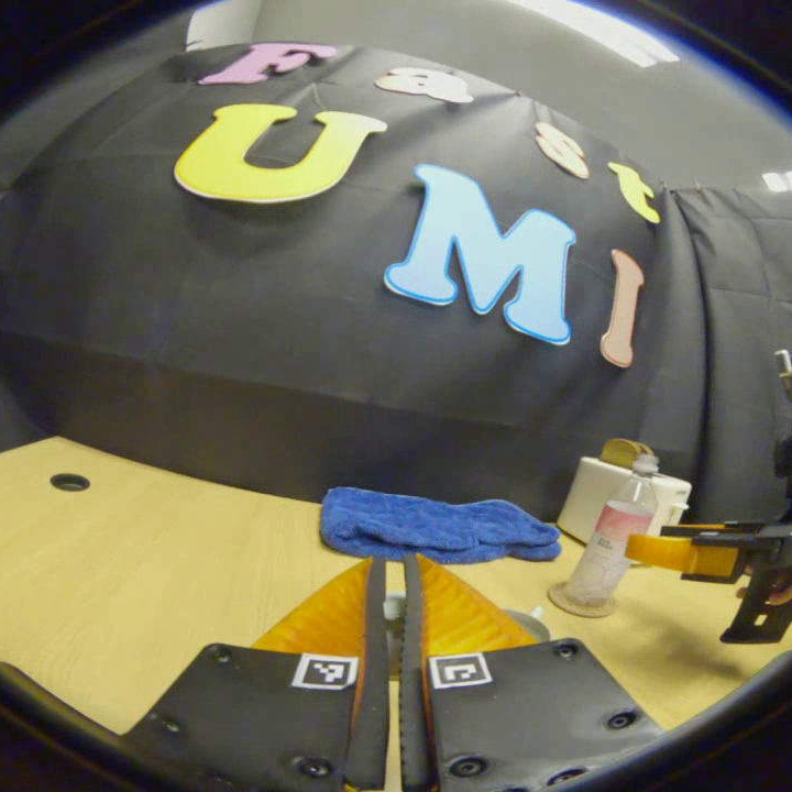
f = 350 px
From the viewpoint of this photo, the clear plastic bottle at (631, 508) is 28.7 cm away.
